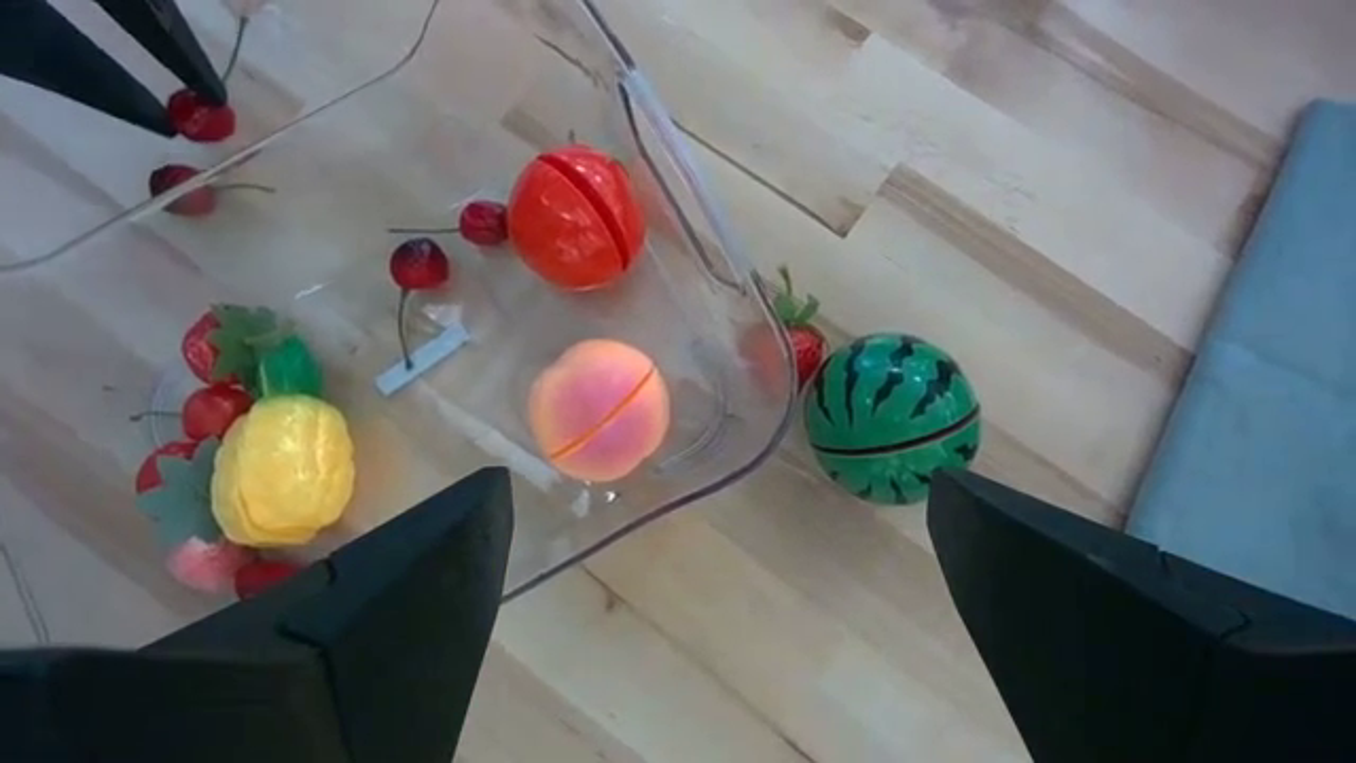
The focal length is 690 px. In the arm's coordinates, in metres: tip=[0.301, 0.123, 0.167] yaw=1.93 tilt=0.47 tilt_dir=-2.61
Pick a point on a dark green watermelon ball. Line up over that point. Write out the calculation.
Dark green watermelon ball: at (893, 405)
Going straight down, the gripper lands at: (739, 467)
Offset right in the image ≈ 0.051 m
Offset up in the image ≈ 0.022 m
Image right, in the arm's axes = (cos(yaw), sin(yaw)) = (cos(1.93), sin(1.93)) = (-0.352, 0.936)
Image up, in the arm's axes = (-sin(yaw), cos(yaw)) = (-0.936, -0.352)
Move = offset right × image right + offset up × image up = 0.051 × (-0.352, 0.936) + 0.022 × (-0.936, -0.352) = (-0.039, 0.040) m
Target = tip + move = (0.301, 0.123) + (-0.039, 0.040) = (0.262, 0.163) m
Distance to move = √((-0.039)² + 0.040²) = 0.056 m
Lined up to begin with (within 0.02 m)? 0.056 ≥ 0.02, so no
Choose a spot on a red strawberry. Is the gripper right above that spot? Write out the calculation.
Red strawberry: at (251, 573)
Going straight down, the gripper lands at: (739, 467)
Offset right in the image ≈ -0.193 m
Offset up in the image ≈ -0.043 m
Image right, in the arm's axes = (cos(yaw), sin(yaw)) = (cos(1.93), sin(1.93)) = (-0.352, 0.936)
Image up, in the arm's axes = (-sin(yaw), cos(yaw)) = (-0.936, -0.352)
Move = offset right × image right + offset up × image up = -0.193 × (-0.352, 0.936) + (-0.043) × (-0.936, -0.352) = (0.108, -0.166) m
Target = tip + move = (0.301, 0.123) + (0.108, -0.166) = (0.409, -0.043) m
Distance to move = √(0.108² + (-0.166)²) = 0.198 m
Lined up (within 0.02 m)? 0.198 ≥ 0.02, so no
